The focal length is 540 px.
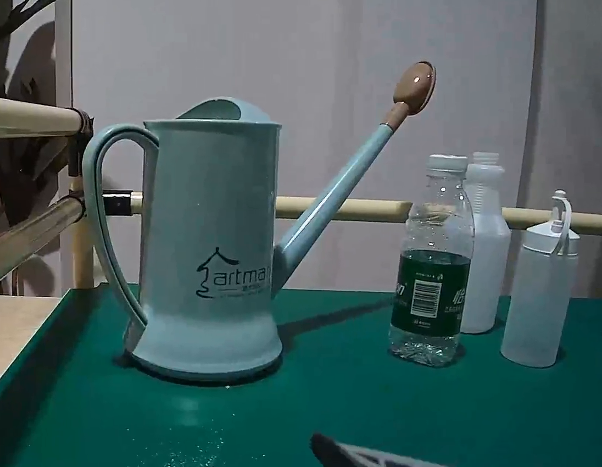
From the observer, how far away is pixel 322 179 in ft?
5.69

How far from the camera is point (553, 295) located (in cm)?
52.5

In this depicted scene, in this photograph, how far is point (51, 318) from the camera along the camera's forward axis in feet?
1.71

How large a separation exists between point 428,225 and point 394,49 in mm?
1150

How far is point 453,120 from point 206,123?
131.7 centimetres

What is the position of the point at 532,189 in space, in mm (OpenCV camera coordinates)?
(764, -147, 1906)

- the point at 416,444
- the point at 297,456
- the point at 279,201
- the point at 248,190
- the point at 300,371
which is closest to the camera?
the point at 297,456

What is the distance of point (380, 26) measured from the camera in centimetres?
151.6

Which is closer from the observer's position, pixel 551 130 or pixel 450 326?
pixel 450 326

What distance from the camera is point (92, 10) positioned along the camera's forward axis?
1.53 metres

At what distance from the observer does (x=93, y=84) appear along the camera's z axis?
156.2cm

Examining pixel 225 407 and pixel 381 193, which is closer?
pixel 225 407

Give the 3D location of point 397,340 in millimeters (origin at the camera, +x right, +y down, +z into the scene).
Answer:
(93, 98, 523)

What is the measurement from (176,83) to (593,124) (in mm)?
1372

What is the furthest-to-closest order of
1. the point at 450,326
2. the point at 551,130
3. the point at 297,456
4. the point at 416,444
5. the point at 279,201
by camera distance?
the point at 551,130, the point at 279,201, the point at 450,326, the point at 416,444, the point at 297,456

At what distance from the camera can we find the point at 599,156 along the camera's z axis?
1936mm

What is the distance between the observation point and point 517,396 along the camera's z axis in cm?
46.6

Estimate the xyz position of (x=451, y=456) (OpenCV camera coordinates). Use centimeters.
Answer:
(10.4, 14.5, 36.1)

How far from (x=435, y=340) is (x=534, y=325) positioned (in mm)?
102

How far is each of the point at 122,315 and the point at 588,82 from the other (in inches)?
72.67

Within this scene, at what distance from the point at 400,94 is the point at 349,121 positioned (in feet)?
3.19

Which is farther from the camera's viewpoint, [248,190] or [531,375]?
[531,375]

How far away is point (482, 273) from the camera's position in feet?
1.97
